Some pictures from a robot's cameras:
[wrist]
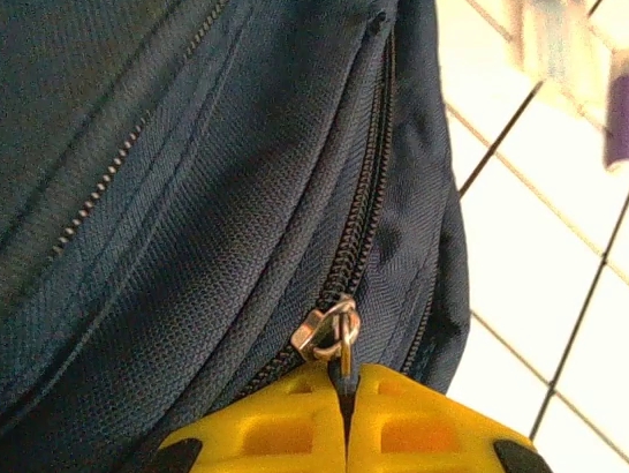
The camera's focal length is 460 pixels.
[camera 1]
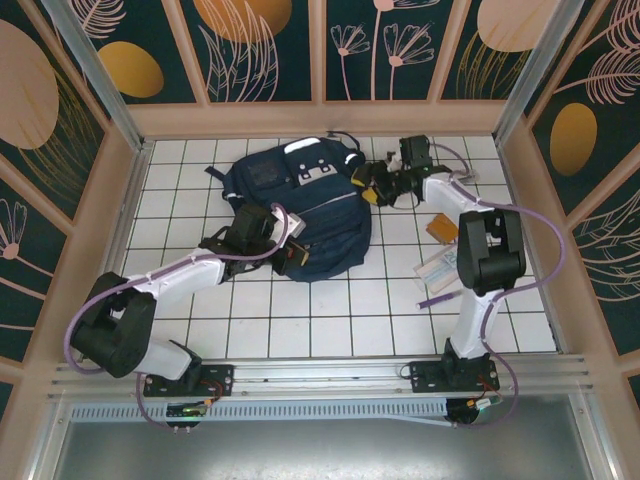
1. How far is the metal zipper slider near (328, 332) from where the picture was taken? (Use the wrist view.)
8.8 centimetres
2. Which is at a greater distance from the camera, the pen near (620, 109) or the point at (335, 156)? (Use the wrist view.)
the pen near (620, 109)
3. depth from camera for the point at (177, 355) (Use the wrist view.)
7.2 centimetres
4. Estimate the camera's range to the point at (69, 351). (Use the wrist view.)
7.3 centimetres
